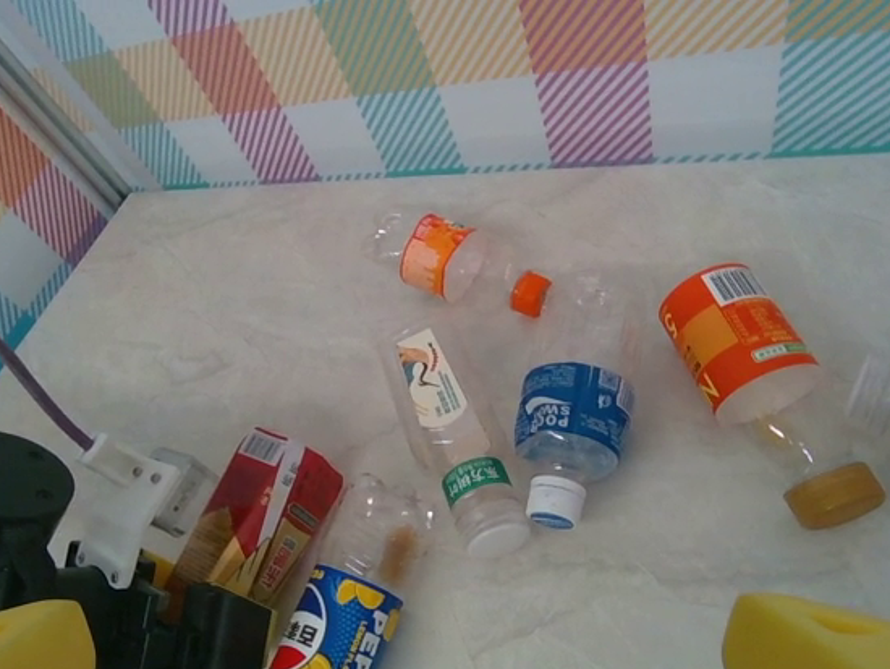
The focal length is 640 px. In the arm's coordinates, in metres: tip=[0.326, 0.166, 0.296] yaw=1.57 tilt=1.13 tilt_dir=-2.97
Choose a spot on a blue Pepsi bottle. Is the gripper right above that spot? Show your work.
Blue Pepsi bottle: pixel (322, 640)
Going straight down, the gripper lands: below the image
Gap right in the image: about -0.125 m
Gap up in the image: about 0.068 m
Image right, in the arm's axes = (cos(yaw), sin(yaw)) = (cos(1.57), sin(1.57)) = (0.001, 1.000)
Image up, in the arm's axes = (-sin(yaw), cos(yaw)) = (-1.000, 0.001)
Move = gap right * image right + gap up * image up = -0.125 * (0.001, 1.000) + 0.068 * (-1.000, 0.001) = (-0.068, -0.125) m
New position = tip + move = (0.326, 0.166) + (-0.068, -0.125) = (0.258, 0.041) m
Length of the move = sqrt((-0.068)^2 + (-0.125)^2) = 0.142 m
Lined up (within 0.02 m)? 0.142 >= 0.02, so no
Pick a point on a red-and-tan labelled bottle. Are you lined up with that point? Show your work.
Red-and-tan labelled bottle: pixel (261, 515)
Going straight down, the gripper lands: below the image
Gap right in the image: about -0.171 m
Gap up in the image: about 0.145 m
Image right, in the arm's axes = (cos(yaw), sin(yaw)) = (cos(1.57), sin(1.57)) = (0.001, 1.000)
Image up, in the arm's axes = (-sin(yaw), cos(yaw)) = (-1.000, 0.001)
Move = gap right * image right + gap up * image up = -0.171 * (0.001, 1.000) + 0.145 * (-1.000, 0.001) = (-0.145, -0.171) m
New position = tip + move = (0.326, 0.166) + (-0.145, -0.171) = (0.181, -0.005) m
Length of the move = sqrt((-0.145)^2 + (-0.171)^2) = 0.224 m
Lined up (within 0.02 m)? 0.224 >= 0.02, so no
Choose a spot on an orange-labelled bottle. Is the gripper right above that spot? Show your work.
Orange-labelled bottle: pixel (436, 255)
Going straight down, the gripper lands: below the image
Gap right in the image: about -0.051 m
Gap up in the image: about 0.340 m
Image right, in the arm's axes = (cos(yaw), sin(yaw)) = (cos(1.57), sin(1.57)) = (0.001, 1.000)
Image up, in the arm's axes = (-sin(yaw), cos(yaw)) = (-1.000, 0.001)
Move = gap right * image right + gap up * image up = -0.051 * (0.001, 1.000) + 0.340 * (-1.000, 0.001) = (-0.340, -0.051) m
New position = tip + move = (0.326, 0.166) + (-0.340, -0.051) = (-0.014, 0.115) m
Length of the move = sqrt((-0.340)^2 + (-0.051)^2) = 0.344 m
Lined up (within 0.02 m)? 0.344 >= 0.02, so no
